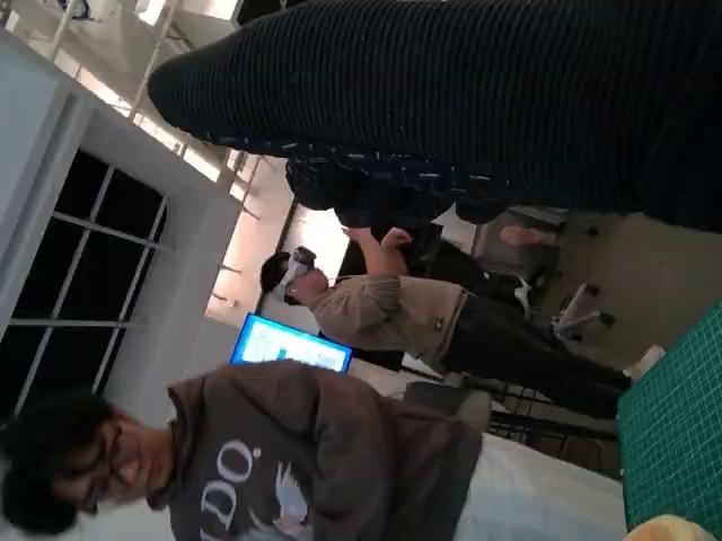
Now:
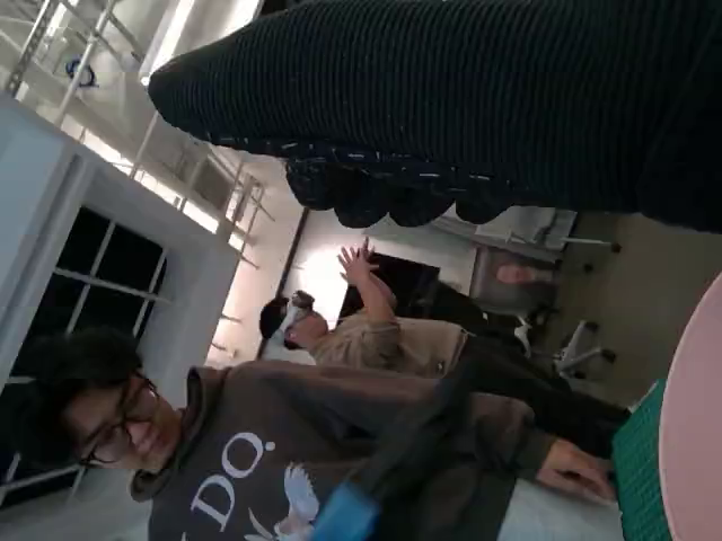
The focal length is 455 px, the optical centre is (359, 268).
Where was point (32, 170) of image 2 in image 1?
[26, 108]
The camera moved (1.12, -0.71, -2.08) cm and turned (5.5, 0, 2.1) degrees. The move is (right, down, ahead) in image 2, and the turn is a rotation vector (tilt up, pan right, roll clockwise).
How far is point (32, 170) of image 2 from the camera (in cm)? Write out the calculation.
In image 1: (26, 108)
Lens distortion: small
Corrected for the turn = (26, 108) rotated by (-5.5, 0, -2.1) degrees = (30, 167)
Parallax in y = 167 − 170 = -3 px, too small to triangulate
Depth by eye ≈ 179.6 cm
